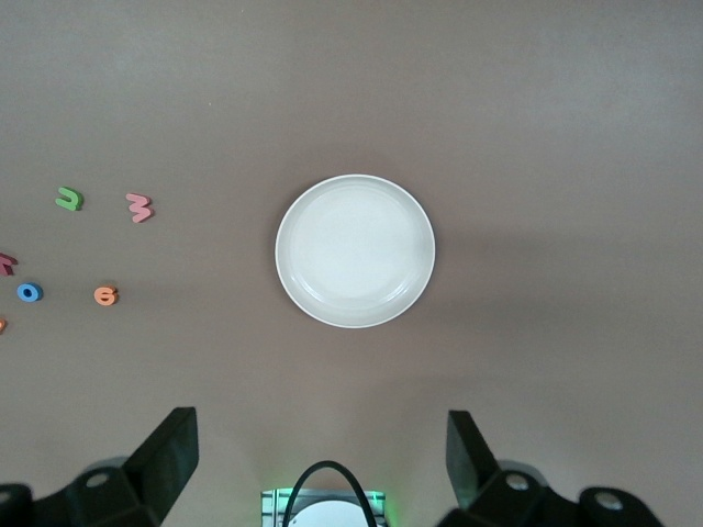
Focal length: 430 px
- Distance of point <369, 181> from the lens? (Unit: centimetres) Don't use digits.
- Fifty-one centimetres
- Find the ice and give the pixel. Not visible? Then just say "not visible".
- not visible
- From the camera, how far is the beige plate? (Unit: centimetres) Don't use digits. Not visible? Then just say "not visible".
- Fifty-five centimetres
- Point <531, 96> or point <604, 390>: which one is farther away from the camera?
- Point <604, 390>
